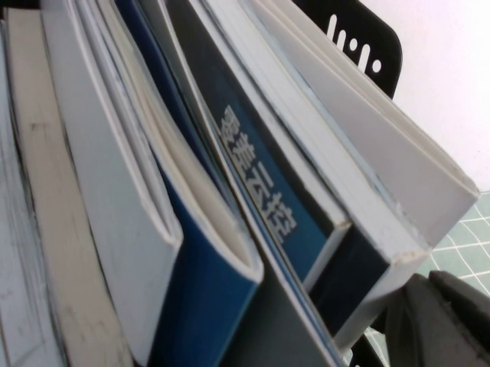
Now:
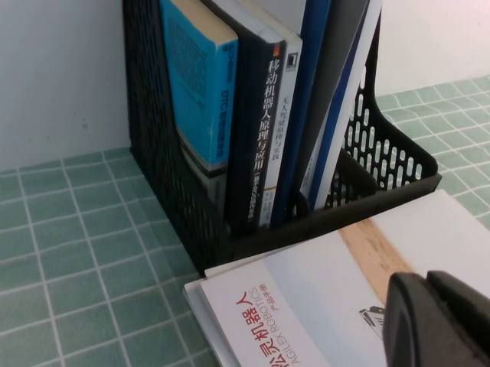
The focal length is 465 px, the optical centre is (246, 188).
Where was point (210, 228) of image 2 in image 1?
out of view
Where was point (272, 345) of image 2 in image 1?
out of view
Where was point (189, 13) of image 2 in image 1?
out of view
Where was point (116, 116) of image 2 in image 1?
out of view
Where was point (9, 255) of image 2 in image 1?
out of view
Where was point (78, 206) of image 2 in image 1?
out of view
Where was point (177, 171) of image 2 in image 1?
out of view
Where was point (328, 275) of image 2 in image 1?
out of view
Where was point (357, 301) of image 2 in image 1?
out of view
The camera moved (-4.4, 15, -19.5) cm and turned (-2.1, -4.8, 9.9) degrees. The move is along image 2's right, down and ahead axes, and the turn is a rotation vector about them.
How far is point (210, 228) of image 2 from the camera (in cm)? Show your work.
Match in image 1: out of view, so can't triangulate
Depth ≈ 41.4 cm
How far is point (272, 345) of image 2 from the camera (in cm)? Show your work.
Match in image 1: out of view, so can't triangulate
Depth ≈ 34.5 cm
